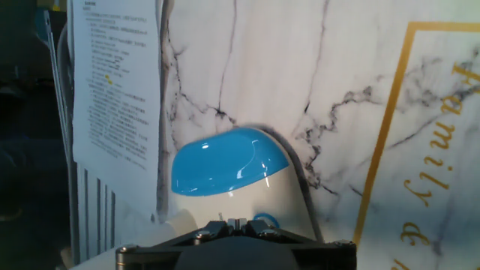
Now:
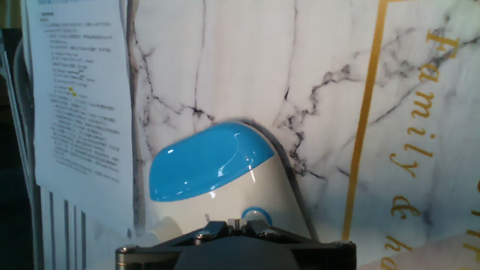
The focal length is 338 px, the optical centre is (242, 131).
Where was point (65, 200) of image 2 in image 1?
[98, 179]
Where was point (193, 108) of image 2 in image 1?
[216, 109]
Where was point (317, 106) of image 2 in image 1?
[336, 123]
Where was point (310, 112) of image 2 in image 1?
[328, 128]
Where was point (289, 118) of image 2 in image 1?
[308, 131]
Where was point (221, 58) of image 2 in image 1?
[247, 65]
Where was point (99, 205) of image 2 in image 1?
[127, 188]
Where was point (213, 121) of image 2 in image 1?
[234, 124]
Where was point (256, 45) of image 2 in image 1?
[281, 56]
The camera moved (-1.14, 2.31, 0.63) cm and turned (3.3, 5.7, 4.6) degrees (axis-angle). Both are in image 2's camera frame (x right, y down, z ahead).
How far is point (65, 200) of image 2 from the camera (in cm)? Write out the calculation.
In image 1: (98, 179)
Lens distortion: small
Corrected for the turn = (98, 179) rotated by (-3.3, -5.7, -4.6) degrees = (60, 215)
Disparity in y = 215 - 200 = 15 px
Pixels from centre = 215 - 131 = 84 px
Depth = (focal length × move down - pixels from centre × move ahead) / disparity = (338 × 2.31 - 84 × 0.63) / 15 = (780.78 - 52.92) / 15 = 727.86 / 15 = 48.5 cm
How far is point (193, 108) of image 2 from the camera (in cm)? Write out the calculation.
In image 1: (216, 109)
Lens distortion: small
Corrected for the turn = (216, 109) rotated by (-3.3, -5.7, -4.6) degrees = (181, 132)
Disparity in y = 132 - 108 = 24 px
Pixels from centre = 132 - 131 = 1 px
Depth = (focal length × move down - pixels from centre × move ahead) / disparity = (338 × 2.31 - 1 × 0.63) / 24 = (780.78 - 0.63) / 24 = 780.15 / 24 = 32.5 cm
